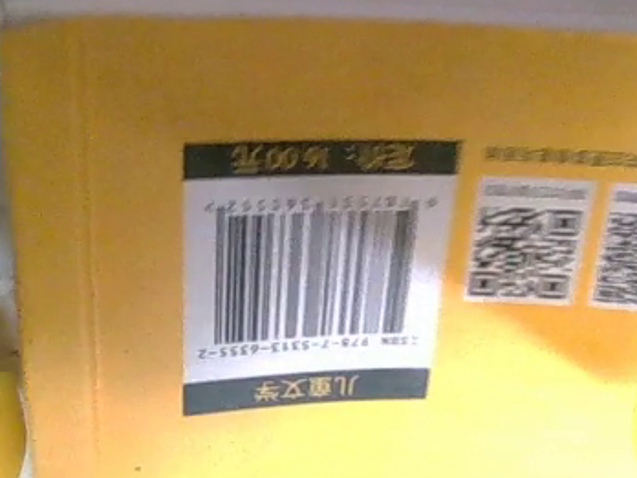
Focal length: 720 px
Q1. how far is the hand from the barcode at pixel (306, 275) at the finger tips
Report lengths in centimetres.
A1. Measured from the fingertips, the barcode at pixel (306, 275) is 1.7 centimetres away.

